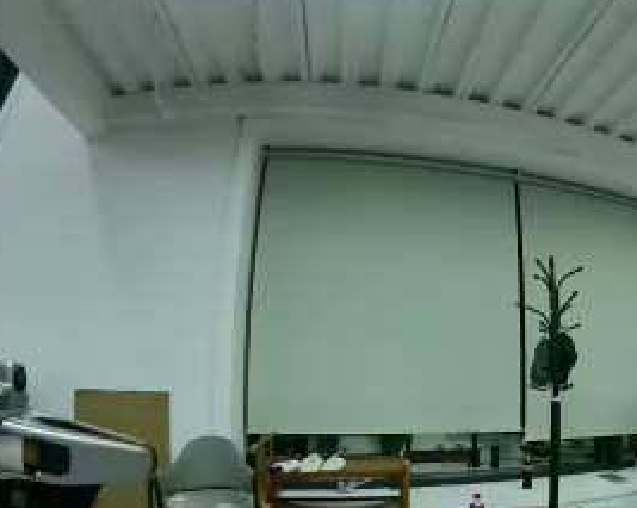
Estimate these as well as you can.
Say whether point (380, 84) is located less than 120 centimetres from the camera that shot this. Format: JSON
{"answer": false}
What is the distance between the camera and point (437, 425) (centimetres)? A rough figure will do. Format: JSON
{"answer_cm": 188}
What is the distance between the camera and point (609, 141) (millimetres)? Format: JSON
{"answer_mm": 2186}
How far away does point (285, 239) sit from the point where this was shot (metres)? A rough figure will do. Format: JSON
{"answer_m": 2.38}
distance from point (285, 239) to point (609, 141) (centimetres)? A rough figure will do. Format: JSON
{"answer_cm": 241}
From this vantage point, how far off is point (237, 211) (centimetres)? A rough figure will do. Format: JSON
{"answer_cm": 224}
